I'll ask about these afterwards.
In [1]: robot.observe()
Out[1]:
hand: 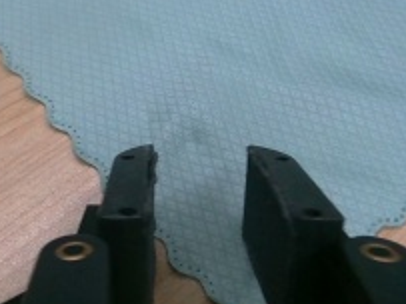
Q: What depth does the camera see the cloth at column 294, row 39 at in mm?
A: 147mm.
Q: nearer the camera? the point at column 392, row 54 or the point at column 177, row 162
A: The point at column 177, row 162.
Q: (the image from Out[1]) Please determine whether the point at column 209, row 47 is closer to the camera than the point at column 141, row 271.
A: No.
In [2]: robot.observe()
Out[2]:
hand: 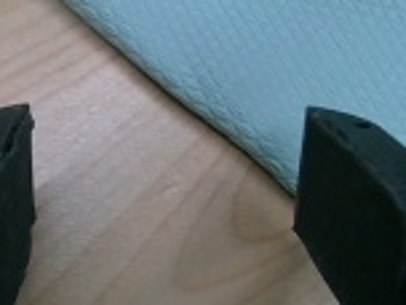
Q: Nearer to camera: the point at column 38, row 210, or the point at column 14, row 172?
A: The point at column 14, row 172.
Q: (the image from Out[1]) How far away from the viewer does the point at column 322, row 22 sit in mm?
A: 151mm.
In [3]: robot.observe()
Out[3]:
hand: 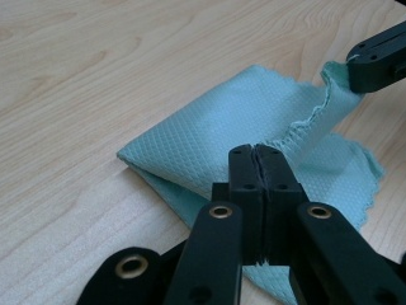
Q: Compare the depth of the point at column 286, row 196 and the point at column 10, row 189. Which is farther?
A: The point at column 10, row 189.
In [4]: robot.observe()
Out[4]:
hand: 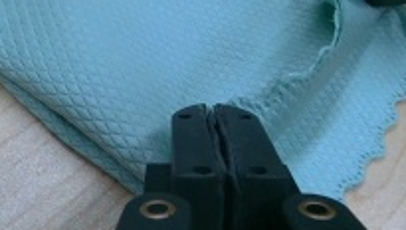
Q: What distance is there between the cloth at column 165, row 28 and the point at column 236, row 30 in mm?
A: 26mm.
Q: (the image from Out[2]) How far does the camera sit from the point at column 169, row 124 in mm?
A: 122mm.
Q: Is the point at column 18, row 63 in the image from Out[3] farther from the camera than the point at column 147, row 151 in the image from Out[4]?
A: Yes.
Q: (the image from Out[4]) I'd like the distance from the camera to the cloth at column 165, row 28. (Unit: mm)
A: 140mm.
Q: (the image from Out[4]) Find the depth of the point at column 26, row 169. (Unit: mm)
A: 113mm.
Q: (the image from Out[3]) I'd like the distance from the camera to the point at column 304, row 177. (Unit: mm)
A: 171mm.
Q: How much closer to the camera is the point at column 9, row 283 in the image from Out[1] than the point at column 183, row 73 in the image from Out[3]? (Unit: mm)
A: 119mm.
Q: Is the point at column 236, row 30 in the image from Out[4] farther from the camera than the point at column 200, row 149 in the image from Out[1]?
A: Yes.
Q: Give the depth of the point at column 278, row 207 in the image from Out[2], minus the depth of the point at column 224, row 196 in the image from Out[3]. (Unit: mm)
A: 36mm.
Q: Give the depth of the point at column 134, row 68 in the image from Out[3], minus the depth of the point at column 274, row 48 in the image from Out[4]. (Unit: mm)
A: 75mm.
